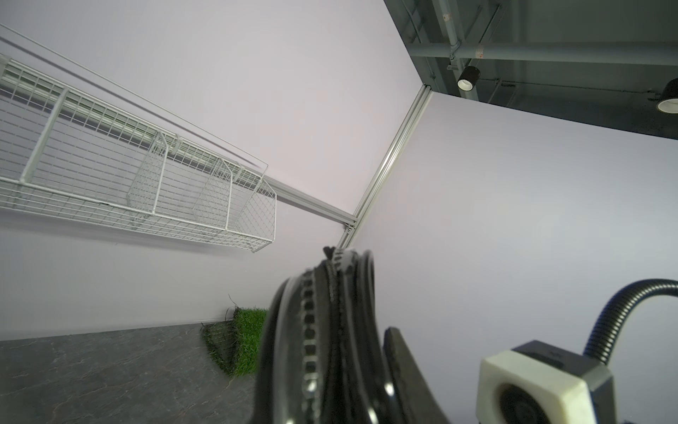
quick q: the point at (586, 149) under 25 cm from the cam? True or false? False.
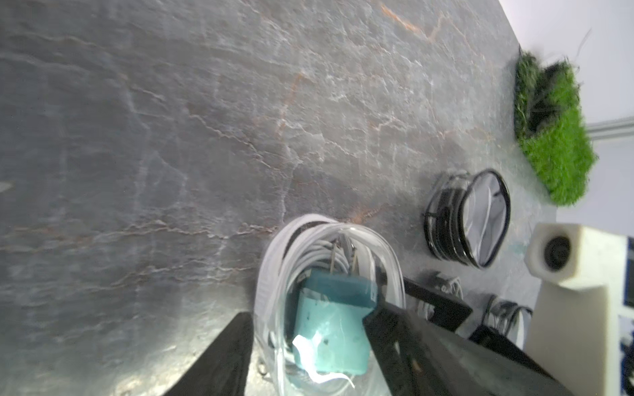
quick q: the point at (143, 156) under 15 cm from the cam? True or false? True.
